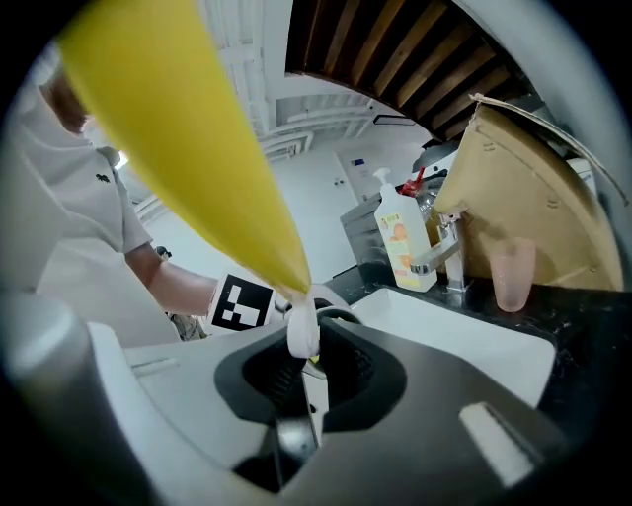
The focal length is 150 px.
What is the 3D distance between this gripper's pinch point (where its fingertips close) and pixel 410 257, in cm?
29.9

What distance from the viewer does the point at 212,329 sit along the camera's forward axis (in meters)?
0.113

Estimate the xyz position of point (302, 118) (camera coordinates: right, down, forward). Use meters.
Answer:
(-0.176, -1.770, 1.667)

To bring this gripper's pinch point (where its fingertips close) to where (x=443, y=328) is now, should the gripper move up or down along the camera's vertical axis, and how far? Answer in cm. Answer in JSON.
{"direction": "down", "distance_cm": 9.2}

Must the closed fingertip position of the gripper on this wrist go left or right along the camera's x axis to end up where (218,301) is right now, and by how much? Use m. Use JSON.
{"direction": "left", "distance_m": 0.085}

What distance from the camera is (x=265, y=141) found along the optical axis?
1.873m

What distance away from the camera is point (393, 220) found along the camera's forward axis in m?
0.315

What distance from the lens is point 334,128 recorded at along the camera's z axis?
2.279 metres

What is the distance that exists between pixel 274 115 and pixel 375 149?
214.5cm

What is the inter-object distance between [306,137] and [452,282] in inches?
103.56

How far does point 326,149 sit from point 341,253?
193.5cm

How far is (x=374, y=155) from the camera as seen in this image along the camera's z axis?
263.5 centimetres

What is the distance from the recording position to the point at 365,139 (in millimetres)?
2613

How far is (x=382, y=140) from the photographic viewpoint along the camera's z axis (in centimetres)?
265.6

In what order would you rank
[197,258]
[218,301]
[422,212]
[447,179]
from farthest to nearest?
[197,258]
[422,212]
[447,179]
[218,301]

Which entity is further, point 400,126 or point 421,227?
point 400,126

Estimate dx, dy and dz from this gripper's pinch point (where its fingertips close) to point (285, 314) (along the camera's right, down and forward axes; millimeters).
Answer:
(-29, 30, 64)

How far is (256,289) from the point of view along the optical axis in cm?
14.9

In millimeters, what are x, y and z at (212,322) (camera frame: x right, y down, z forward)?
(-96, 71, 115)

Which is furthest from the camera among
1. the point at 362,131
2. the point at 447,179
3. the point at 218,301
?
the point at 362,131

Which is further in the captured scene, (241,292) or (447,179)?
(447,179)

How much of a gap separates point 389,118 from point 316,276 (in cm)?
319.7

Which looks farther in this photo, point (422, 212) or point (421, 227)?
point (422, 212)

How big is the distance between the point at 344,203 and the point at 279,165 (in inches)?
50.63

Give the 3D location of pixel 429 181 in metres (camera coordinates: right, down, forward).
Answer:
(0.472, -0.273, 0.502)

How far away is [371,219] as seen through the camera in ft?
2.509

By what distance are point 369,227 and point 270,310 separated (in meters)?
0.764
